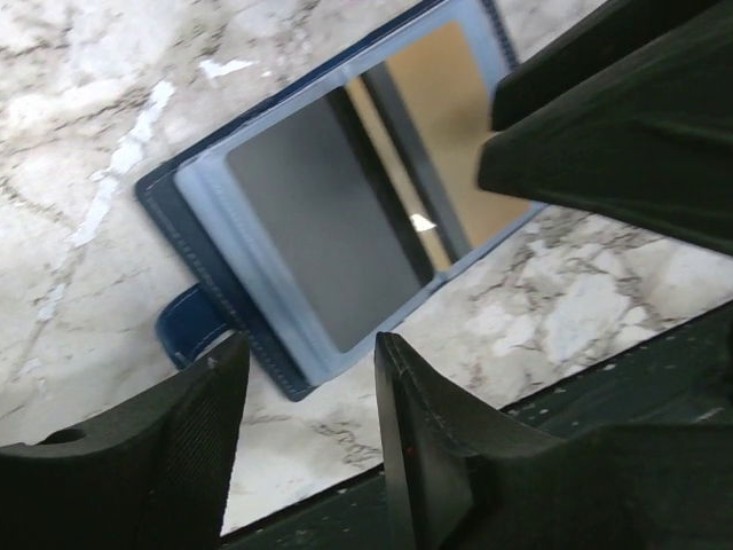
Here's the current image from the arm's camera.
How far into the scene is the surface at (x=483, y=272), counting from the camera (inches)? Close to 9.1 inches.
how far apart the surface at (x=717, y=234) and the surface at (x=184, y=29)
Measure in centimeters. Approximately 16.5 centimeters.
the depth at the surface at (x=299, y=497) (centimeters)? That's 21.1 centimeters.
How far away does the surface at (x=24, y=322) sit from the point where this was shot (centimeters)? I'd estimate 15.7 centimeters.
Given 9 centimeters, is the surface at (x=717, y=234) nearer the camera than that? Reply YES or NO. NO
